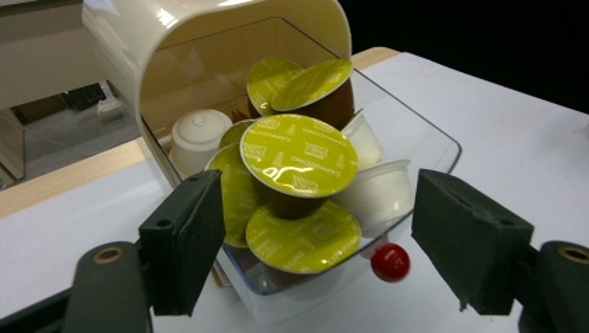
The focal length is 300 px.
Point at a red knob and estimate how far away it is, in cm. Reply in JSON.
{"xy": [391, 262], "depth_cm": 13.0}
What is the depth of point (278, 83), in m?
0.205
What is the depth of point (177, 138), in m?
0.181
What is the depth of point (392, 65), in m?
0.554
